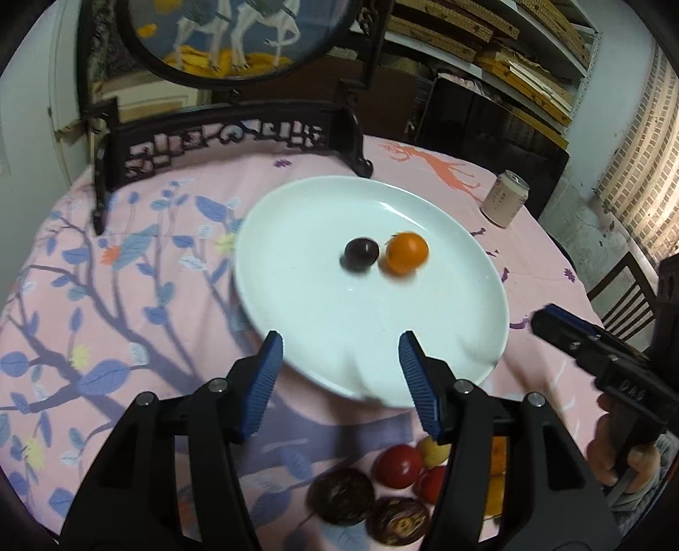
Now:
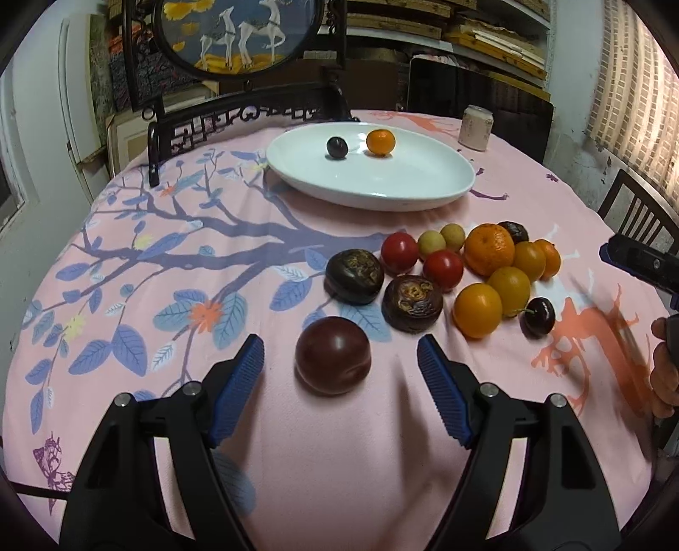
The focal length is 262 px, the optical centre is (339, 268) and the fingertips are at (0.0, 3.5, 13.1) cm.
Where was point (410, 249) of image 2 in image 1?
[412, 470]
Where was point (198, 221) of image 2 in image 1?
[142, 348]
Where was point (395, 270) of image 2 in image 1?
[389, 488]
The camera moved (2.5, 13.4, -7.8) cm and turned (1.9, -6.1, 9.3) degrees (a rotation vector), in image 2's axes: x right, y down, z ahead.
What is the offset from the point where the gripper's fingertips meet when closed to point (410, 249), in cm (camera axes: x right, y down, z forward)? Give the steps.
Same point in image 1: (412, 470)
Lens distortion: too large to triangulate
Depth ≈ 18.6 cm
Right of the camera ≈ 5.2 cm
Down from the camera ≈ -1.4 cm
Offset = (right, down, depth) − fingertips = (5.2, -1.4, 18.6) − (0.0, 3.5, 13.1) = (5.2, -4.9, 5.5) cm
Between the fingers? no
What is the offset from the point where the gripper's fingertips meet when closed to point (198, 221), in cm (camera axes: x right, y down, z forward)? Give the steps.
Same point in image 1: (142, 348)
Lens distortion: too large to triangulate
Depth ≈ 23.6 cm
Right of the camera ≈ -14.4 cm
Down from the camera ≈ -4.8 cm
Offset = (right, down, depth) − fingertips = (-14.4, -4.8, 23.6) − (0.0, 3.5, 13.1) = (-14.4, -8.3, 10.5) cm
Between the fingers? no
